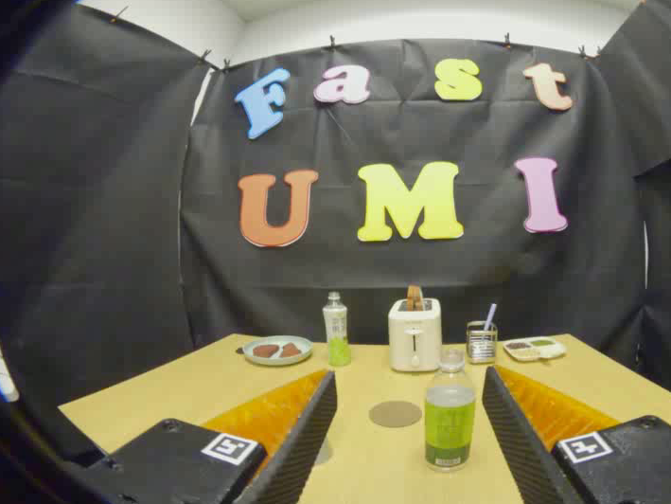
- depth reading for the white toaster: 65.1 cm
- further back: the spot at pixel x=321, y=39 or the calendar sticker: calendar sticker not visible
- round coaster in frame: 1
- small tray position in the image: x=534, y=348
